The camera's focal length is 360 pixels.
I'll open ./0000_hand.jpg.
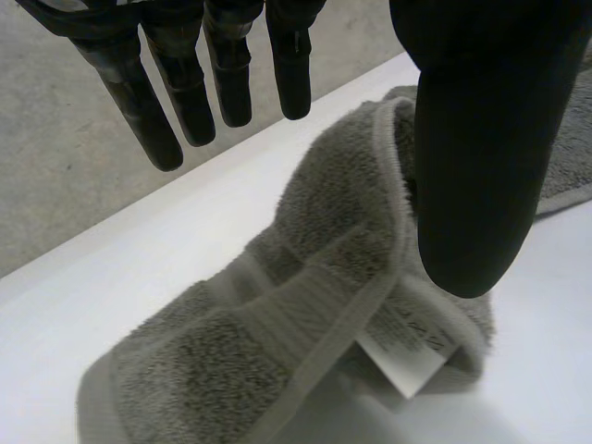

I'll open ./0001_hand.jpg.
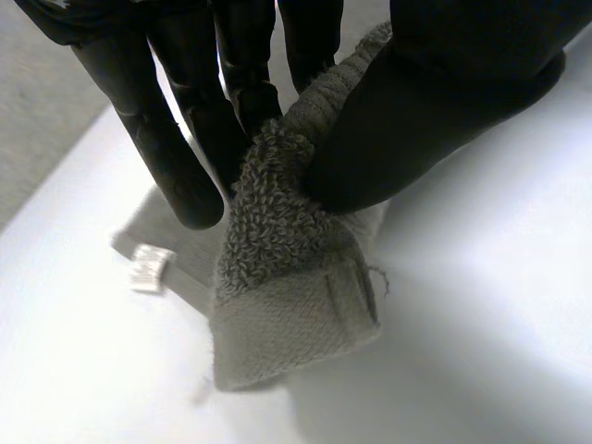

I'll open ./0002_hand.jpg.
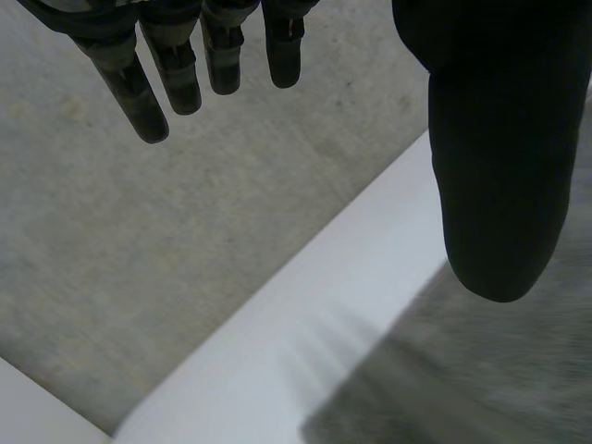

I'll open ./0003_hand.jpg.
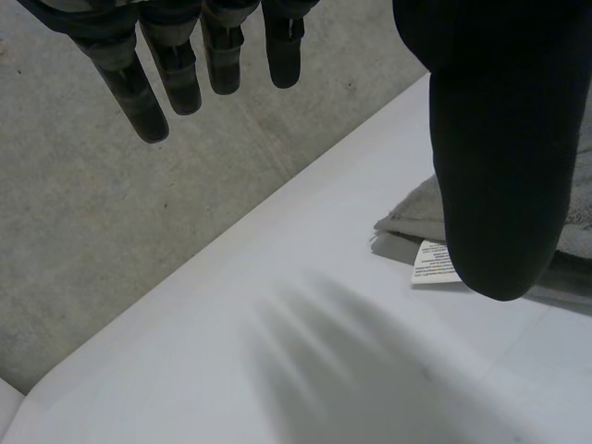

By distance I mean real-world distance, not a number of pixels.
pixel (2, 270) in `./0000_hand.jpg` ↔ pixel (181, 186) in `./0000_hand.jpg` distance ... 30.4 cm.
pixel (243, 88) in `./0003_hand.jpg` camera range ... 64.2 cm.
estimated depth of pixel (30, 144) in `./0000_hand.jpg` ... 54.7 cm.
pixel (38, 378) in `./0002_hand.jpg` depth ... 55.4 cm.
